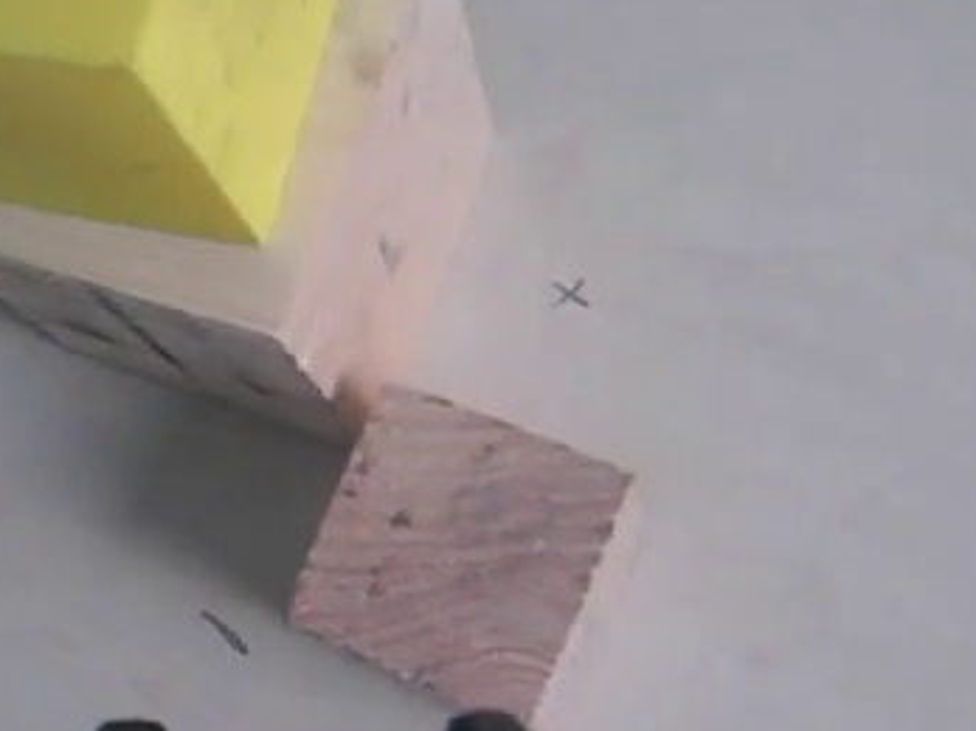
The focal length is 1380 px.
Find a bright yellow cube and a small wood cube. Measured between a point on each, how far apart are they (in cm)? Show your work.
Bright yellow cube: at (80, 4), depth ~ 18.6 cm
Small wood cube: at (468, 538), depth ~ 24.6 cm
Offset across the image ~ 9.7 cm
Depth offset = 24.6 - 18.6 = 6.0 cm
Straight-line distance = sqrt(offset across the image**2 + depth offset**2) = sqrt(9.7**2 + 6.0**2) = 11.4 cm
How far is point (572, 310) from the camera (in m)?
0.30
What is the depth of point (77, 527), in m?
0.32
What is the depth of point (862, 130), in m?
0.30
